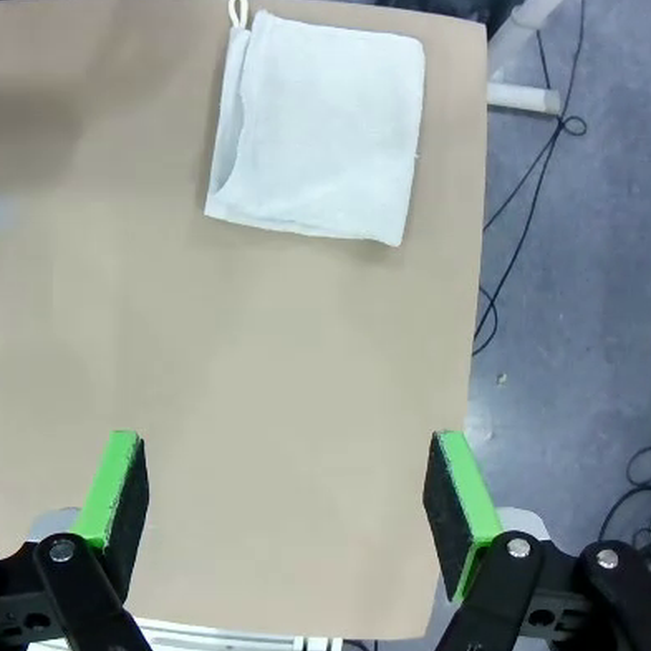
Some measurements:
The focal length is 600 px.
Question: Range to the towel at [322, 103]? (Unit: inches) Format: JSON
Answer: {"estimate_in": 19.1}

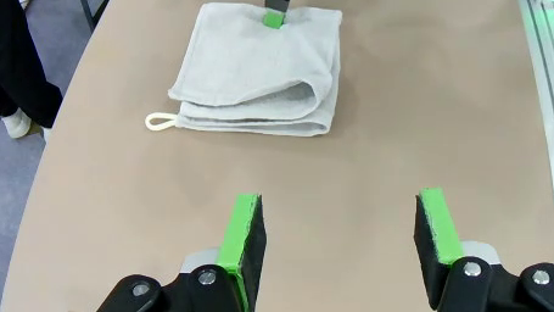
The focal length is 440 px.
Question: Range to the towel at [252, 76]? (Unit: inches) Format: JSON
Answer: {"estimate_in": 20.3}

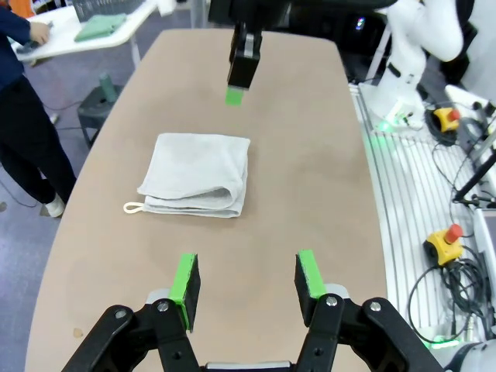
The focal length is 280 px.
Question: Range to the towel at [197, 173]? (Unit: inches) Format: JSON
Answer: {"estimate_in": 20.5}

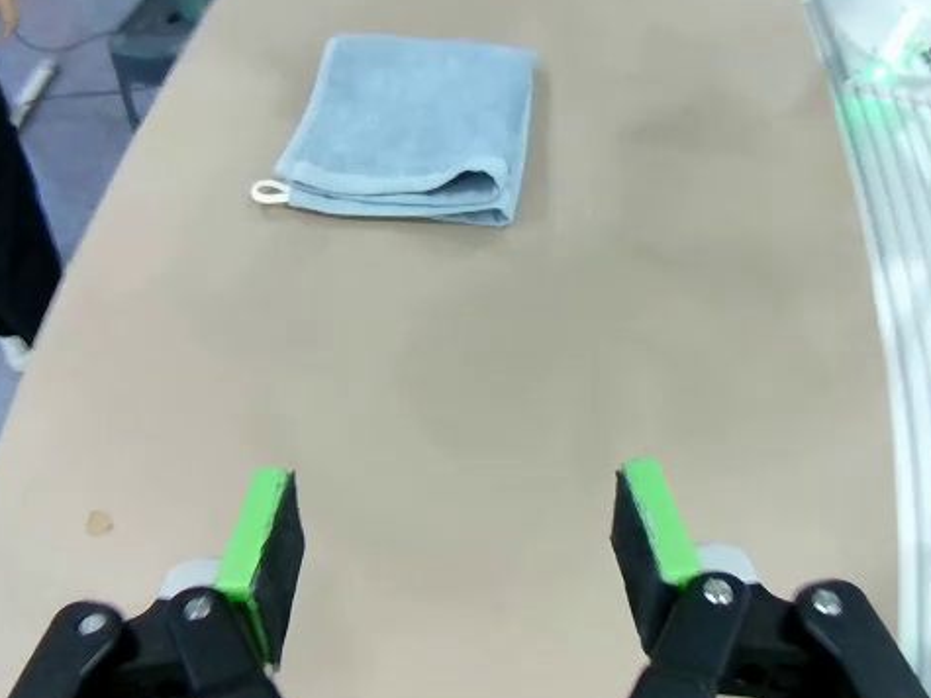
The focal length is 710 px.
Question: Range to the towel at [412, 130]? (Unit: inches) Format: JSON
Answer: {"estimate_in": 21.3}

